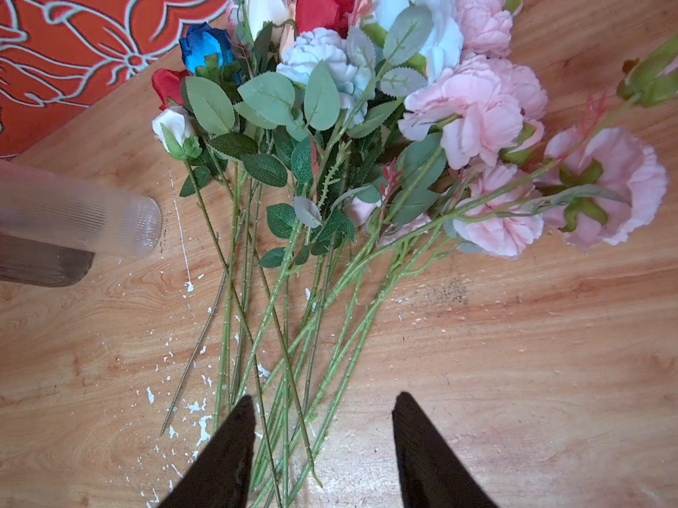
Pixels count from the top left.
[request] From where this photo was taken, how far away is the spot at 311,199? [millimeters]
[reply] 235 millimeters
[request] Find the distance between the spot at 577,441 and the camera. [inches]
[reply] 8.5 inches
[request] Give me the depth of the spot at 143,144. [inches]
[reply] 17.0 inches
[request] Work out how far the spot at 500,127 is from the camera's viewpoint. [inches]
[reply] 7.1 inches
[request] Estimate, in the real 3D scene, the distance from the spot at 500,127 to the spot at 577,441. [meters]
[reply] 0.216 meters
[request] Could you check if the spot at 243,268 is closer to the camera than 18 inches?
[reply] yes
